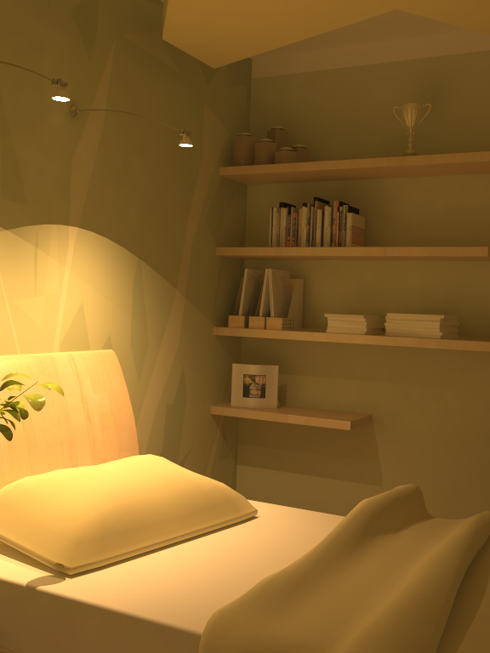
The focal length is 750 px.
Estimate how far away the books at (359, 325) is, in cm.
360.8
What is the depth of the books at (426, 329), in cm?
344.6
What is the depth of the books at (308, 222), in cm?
370.0
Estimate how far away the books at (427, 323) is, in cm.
344.6
